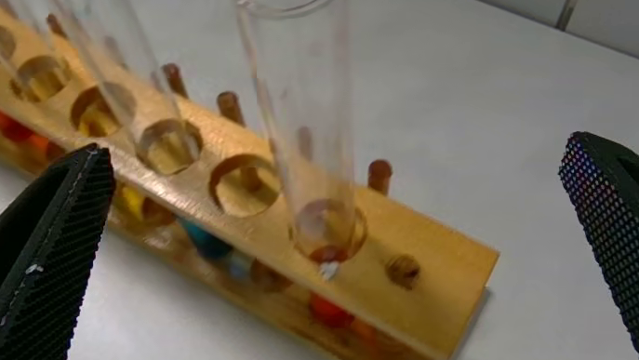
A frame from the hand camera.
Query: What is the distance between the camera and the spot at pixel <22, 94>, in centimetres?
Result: Around 20.9 centimetres
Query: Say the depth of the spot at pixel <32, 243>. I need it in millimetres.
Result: Around 93 millimetres
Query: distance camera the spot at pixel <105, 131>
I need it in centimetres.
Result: Around 20.7 centimetres
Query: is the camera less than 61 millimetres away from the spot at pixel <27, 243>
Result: No
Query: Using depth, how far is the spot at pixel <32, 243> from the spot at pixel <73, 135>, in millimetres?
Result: Around 117 millimetres
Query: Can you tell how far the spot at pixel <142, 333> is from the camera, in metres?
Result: Around 0.253 metres
